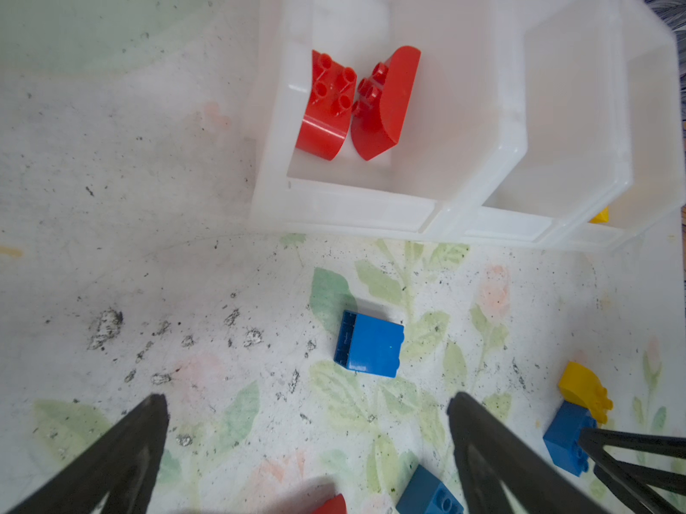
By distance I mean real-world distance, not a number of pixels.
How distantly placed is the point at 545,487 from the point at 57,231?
18.1 cm

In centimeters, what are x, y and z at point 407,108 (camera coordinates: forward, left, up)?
(17.6, -3.7, 8.3)

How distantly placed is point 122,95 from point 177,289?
0.300 feet

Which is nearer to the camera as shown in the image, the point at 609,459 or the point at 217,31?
the point at 217,31

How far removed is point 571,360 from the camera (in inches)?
12.79

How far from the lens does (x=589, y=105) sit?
0.220 m

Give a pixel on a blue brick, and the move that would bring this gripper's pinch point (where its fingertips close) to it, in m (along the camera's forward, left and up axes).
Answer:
[369, 345], offset (0.081, -0.025, -0.001)

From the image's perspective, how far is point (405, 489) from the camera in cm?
20.5

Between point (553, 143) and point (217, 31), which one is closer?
point (217, 31)

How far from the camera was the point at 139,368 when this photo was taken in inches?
4.98

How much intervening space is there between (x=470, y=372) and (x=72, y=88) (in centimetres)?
30.2

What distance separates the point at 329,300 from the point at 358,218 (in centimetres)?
5.5

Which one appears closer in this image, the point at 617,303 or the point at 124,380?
the point at 124,380

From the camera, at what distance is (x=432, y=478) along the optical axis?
202mm

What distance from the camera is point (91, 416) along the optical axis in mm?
117

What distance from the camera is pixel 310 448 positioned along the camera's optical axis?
170 mm

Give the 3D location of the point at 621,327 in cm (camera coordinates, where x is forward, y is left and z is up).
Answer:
(38.5, -32.6, -7.8)

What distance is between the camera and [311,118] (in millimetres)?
159
